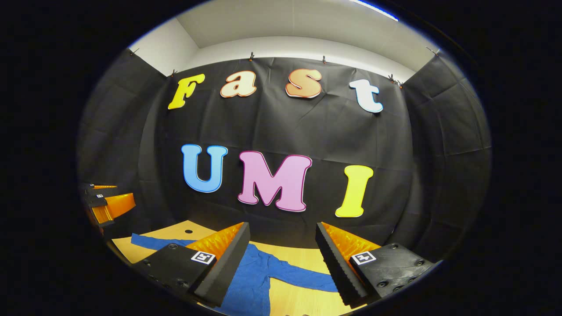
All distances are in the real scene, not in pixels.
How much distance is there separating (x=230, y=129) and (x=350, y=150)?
61.9cm

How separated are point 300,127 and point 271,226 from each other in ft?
1.98

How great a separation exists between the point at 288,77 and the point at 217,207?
0.95 m

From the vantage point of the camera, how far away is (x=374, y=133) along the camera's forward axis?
1.976ft

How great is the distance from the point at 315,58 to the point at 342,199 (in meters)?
0.98

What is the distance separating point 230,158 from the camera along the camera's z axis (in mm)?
696

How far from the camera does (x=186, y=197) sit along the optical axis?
2.462 ft

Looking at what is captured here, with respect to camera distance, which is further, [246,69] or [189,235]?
[246,69]

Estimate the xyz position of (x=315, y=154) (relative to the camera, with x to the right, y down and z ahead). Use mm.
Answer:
(158, -37, 639)

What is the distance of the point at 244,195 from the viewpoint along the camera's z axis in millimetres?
687

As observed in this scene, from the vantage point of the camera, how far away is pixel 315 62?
2.141 feet

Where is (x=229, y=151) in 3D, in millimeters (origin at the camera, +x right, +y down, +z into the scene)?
(-273, -60, 696)

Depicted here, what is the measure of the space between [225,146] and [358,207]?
784 millimetres

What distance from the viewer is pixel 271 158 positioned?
0.66 meters

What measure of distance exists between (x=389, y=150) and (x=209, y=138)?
3.251ft

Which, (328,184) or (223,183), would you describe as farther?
(223,183)

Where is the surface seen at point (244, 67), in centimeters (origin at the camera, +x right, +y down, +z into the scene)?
(-24.1, -69.2, 69.9)

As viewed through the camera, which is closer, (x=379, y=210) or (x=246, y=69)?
(x=379, y=210)

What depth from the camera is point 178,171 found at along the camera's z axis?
738 mm

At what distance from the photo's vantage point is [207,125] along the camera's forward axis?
705 mm

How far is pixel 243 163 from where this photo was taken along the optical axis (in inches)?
26.86
